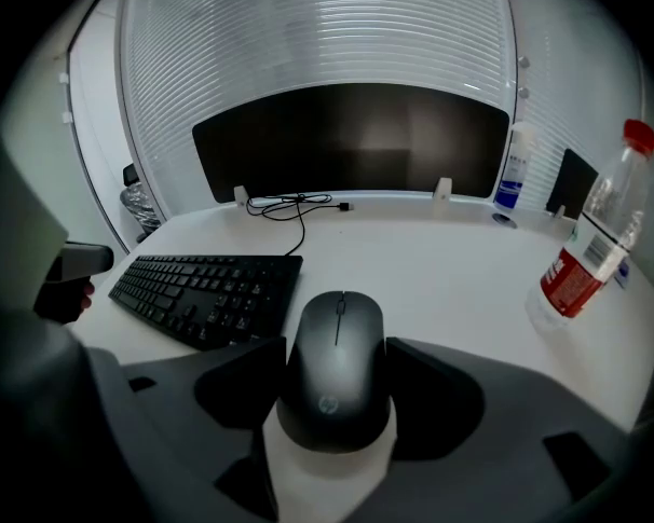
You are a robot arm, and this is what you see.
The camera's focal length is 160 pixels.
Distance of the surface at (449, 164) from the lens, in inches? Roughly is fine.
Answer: I'd estimate 11 inches.
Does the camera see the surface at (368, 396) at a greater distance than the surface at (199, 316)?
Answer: nope
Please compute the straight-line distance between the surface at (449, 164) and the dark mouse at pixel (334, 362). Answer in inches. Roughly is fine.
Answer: approx 18 inches
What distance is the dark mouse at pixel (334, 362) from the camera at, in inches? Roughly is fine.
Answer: 3 inches or so.
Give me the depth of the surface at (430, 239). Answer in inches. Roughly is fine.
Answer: 9 inches or so.
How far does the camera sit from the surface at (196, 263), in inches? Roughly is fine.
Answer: The camera is 8 inches from the surface at (196, 263).
